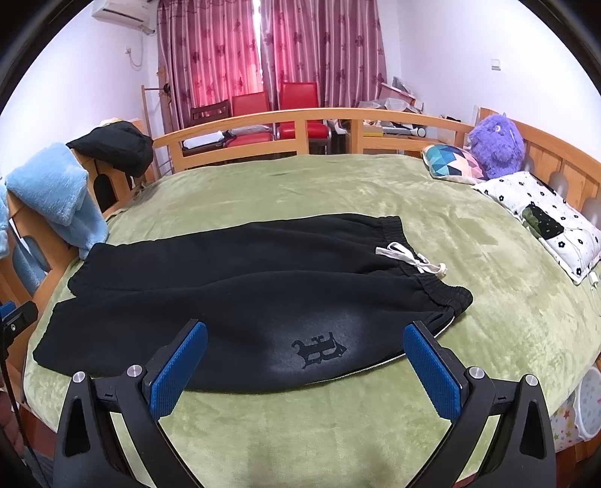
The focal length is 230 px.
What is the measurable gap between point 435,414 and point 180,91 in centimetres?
292.2

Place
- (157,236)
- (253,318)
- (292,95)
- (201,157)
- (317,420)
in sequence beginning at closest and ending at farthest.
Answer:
(317,420)
(253,318)
(157,236)
(201,157)
(292,95)

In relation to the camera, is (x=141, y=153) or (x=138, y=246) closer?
(x=138, y=246)

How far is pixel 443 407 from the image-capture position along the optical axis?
0.06 m

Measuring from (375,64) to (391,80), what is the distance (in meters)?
0.25

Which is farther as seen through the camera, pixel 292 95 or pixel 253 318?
pixel 292 95

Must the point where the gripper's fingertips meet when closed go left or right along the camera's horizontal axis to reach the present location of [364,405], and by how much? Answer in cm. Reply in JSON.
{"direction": "right", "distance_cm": 7.5}

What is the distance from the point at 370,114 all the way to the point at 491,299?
991 mm

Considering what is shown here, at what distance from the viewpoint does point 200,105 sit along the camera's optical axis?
6.207 ft

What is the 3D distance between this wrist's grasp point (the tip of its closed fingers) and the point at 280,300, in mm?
240

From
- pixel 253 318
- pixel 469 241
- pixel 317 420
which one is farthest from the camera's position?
pixel 469 241

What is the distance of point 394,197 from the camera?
28.00 inches

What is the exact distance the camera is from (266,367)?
11.62 inches

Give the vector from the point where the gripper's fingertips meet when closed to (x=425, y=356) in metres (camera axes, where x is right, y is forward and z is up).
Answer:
(0.051, -0.044, -0.008)

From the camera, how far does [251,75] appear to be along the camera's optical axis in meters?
1.78

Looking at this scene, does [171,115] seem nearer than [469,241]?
No

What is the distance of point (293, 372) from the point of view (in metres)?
0.29

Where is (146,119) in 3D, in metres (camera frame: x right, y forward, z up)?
(-1.577, 1.602, 1.344)

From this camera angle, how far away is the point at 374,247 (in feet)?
1.50

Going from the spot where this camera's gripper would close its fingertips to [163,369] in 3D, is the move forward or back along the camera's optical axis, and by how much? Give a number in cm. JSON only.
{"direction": "back", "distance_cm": 6.1}

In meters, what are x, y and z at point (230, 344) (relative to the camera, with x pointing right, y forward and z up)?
(-0.117, 0.327, -0.138)

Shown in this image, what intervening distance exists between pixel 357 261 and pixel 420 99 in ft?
7.17

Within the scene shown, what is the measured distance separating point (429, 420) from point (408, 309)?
0.596 feet

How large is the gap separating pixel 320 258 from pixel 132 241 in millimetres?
627

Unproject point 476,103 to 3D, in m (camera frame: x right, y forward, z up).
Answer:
(1.156, 0.983, 1.024)

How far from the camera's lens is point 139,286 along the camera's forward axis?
445 mm

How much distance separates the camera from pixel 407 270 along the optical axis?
0.42 m
